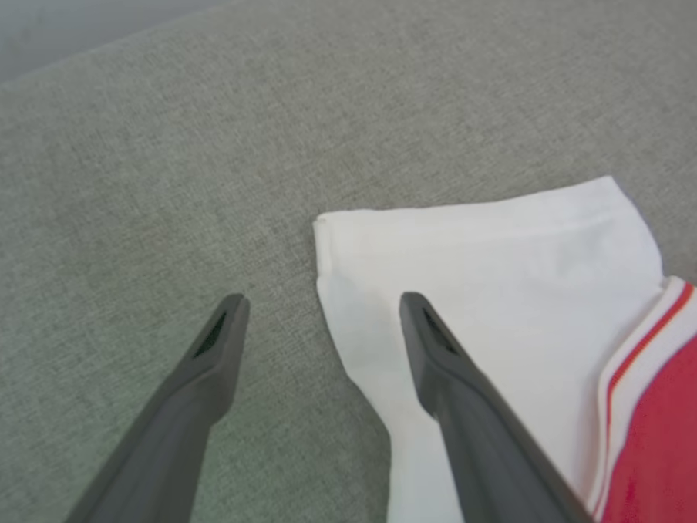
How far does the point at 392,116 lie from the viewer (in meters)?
0.156

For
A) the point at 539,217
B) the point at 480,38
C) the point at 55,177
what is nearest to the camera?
the point at 55,177

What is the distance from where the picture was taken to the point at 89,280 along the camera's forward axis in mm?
110

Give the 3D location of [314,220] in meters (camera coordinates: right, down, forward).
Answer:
(-0.012, -0.014, 0.133)

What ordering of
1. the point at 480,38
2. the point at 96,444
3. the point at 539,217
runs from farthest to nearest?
1. the point at 480,38
2. the point at 539,217
3. the point at 96,444

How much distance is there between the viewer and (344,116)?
151mm

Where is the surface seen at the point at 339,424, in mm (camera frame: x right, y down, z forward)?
(-3, 50, 114)

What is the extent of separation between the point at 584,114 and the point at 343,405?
0.557 feet

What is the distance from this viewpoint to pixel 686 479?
0.434ft

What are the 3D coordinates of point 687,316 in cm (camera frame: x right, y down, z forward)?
(13.1, 2.1, 15.1)

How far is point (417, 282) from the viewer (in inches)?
5.36

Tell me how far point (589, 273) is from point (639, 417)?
53mm

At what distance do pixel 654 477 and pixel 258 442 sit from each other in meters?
0.134

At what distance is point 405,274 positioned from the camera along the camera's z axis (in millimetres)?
135

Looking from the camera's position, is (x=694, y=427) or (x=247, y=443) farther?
(x=694, y=427)

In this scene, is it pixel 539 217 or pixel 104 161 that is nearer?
pixel 104 161

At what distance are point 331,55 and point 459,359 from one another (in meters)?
0.136

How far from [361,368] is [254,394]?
0.113ft

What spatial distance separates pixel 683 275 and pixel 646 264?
0.078ft

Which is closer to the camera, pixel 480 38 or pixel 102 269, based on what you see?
pixel 102 269

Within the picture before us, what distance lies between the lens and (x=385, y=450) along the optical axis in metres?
0.115

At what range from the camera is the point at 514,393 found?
131mm

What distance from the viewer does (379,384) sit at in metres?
0.120
